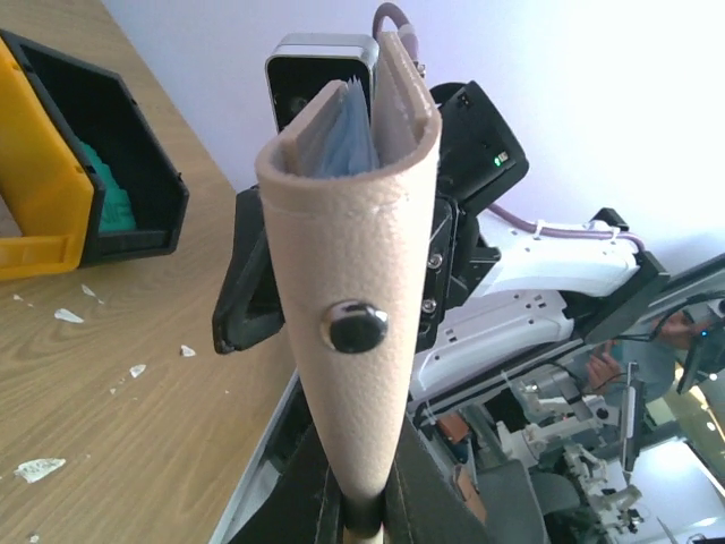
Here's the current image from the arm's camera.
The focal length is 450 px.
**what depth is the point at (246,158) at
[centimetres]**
75.3 cm

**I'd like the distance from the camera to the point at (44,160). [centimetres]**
32.5 cm

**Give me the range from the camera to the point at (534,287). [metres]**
0.400 m

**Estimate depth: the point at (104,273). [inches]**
15.9 in

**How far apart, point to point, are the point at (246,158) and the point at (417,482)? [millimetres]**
756 mm

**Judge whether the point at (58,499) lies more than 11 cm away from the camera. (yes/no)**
yes

